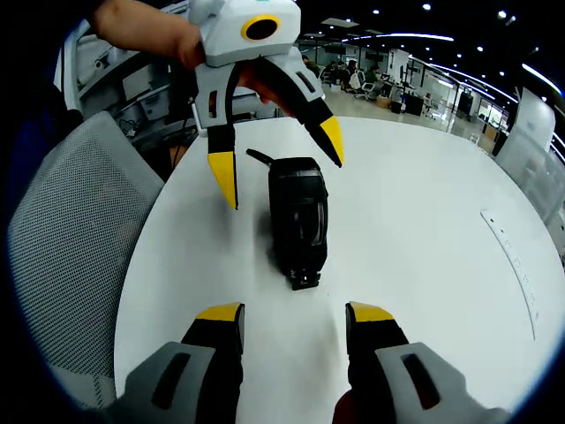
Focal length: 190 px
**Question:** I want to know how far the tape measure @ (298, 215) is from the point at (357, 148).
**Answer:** Estimated: 28 centimeters.

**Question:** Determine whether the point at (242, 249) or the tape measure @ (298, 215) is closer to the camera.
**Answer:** Should be the tape measure @ (298, 215).

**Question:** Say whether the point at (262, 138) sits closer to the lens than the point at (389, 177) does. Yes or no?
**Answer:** No.

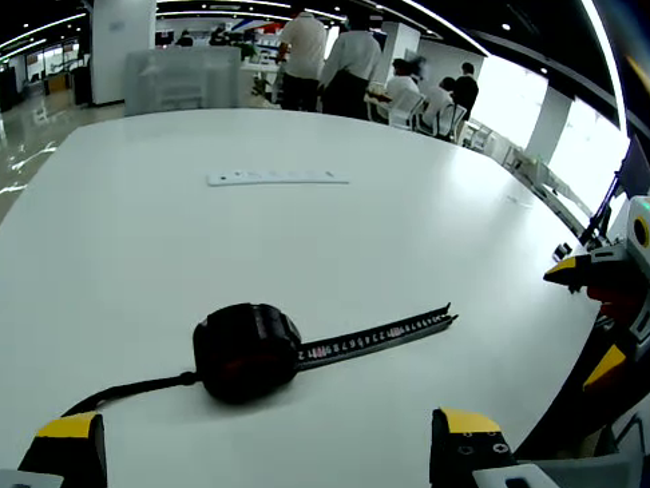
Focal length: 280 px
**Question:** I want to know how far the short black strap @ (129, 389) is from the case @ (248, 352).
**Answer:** Estimated: 13 centimeters.

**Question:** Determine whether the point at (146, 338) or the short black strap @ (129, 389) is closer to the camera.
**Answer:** Should be the short black strap @ (129, 389).

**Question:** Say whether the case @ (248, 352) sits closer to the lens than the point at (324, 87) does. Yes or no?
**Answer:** Yes.

